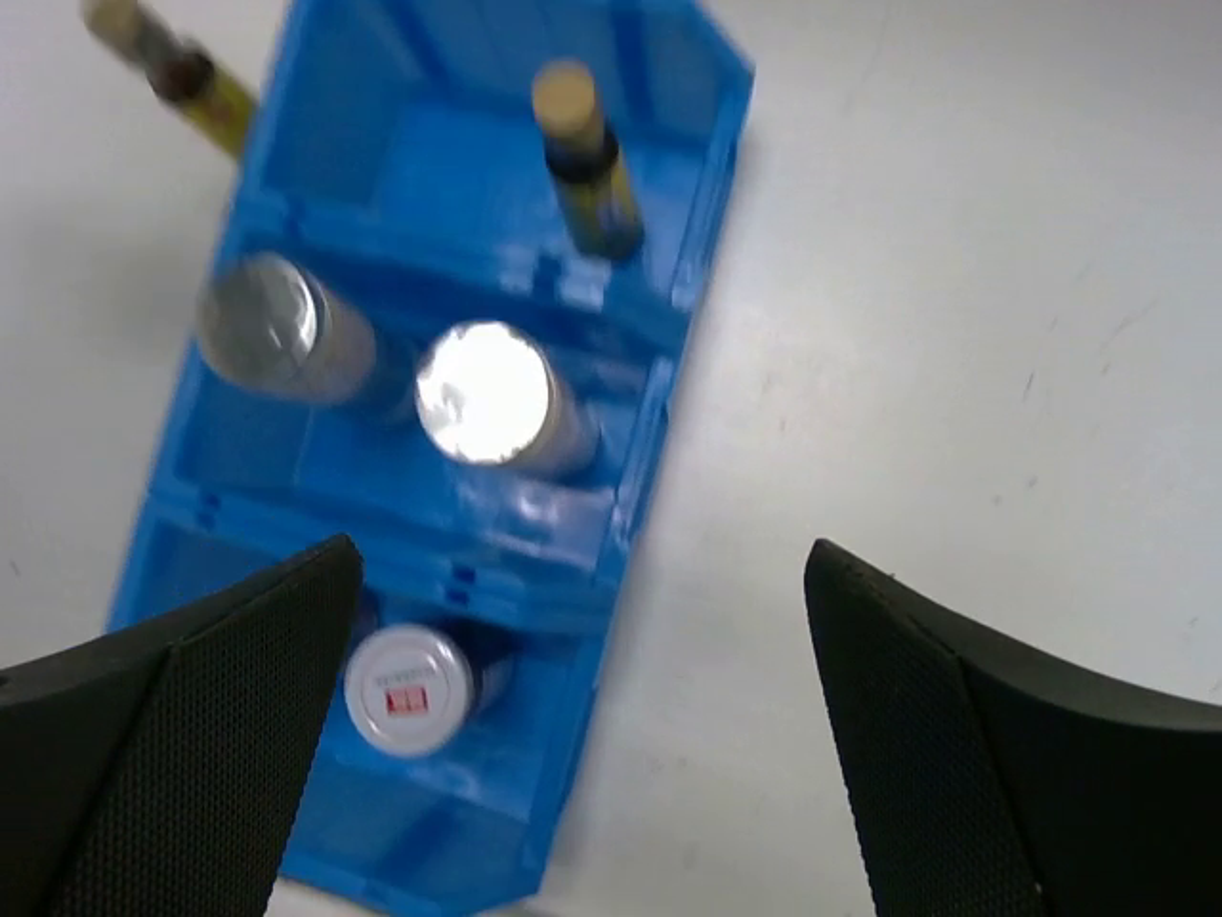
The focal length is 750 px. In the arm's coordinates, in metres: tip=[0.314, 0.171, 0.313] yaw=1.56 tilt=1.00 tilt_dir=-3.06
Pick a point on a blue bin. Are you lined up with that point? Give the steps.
Blue bin: at (396, 176)
Where the gripper would land if it went straight down: (672, 553)
Error right in the picture ≈ -0.179 m
Error up in the picture ≈ 0.240 m
Picture right, in the arm's axes = (cos(yaw), sin(yaw)) = (cos(1.56), sin(1.56)) = (0.011, 1.000)
Picture up, in the arm's axes = (-sin(yaw), cos(yaw)) = (-1.000, 0.011)
Move = error right × picture right + error up × picture up = -0.179 × (0.011, 1.000) + 0.240 × (-1.000, 0.011) = (-0.242, -0.176) m
Target = tip + move = (0.314, 0.171) + (-0.242, -0.176) = (0.072, -0.005) m
Length of the move = √((-0.242)² + (-0.176)²) = 0.299 m
Lined up (within 0.02 m)? 0.299 ≥ 0.02, so no
